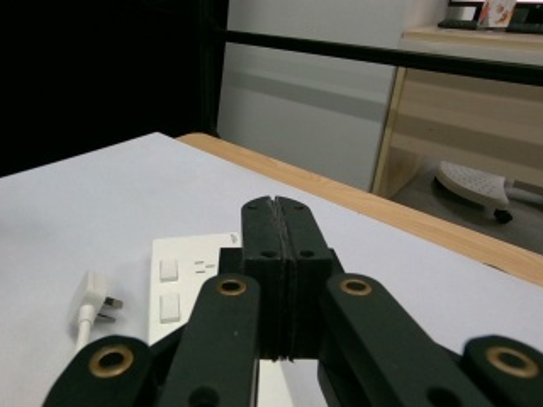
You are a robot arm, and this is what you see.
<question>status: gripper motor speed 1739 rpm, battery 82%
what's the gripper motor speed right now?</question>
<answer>the gripper motor speed is 1739 rpm.</answer>
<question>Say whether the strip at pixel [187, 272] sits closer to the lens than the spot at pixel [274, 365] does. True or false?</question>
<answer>False</answer>
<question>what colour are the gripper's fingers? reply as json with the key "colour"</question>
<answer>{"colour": "black"}</answer>
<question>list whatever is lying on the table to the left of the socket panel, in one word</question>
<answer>plug</answer>
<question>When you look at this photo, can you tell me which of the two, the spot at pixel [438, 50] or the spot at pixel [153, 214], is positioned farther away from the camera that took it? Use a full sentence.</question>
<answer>In this photo, of the spot at pixel [438, 50] and the spot at pixel [153, 214], the more distant one is the spot at pixel [438, 50].</answer>
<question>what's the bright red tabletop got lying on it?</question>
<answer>the tabletop isn't red, it's white, and it has a socket strip and a plug on it.</answer>
